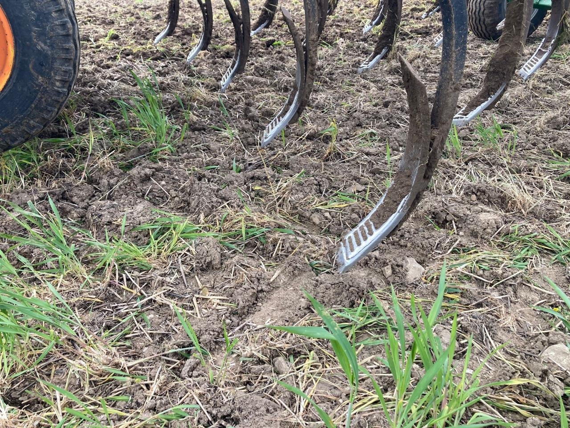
Prompt: Say the depth of point (237, 109). [m]
Response: approx. 2.11 meters

Prompt: Distance from the clump of grass at (150, 118) to point (237, 109)? [m]
Response: approx. 0.36 meters

Prompt: How far into the scene is the clump of grass at (150, 118), counting from the camera? [m]
Response: approx. 1.87 meters

